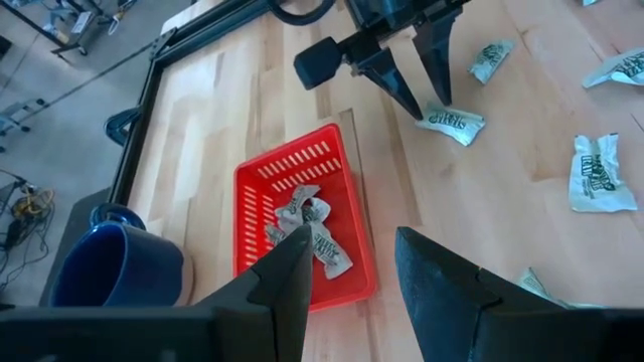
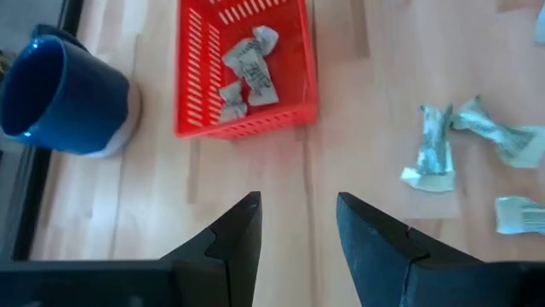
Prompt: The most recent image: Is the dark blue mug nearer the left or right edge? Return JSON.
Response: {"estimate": "left"}

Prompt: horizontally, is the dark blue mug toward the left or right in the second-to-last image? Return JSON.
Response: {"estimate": "left"}

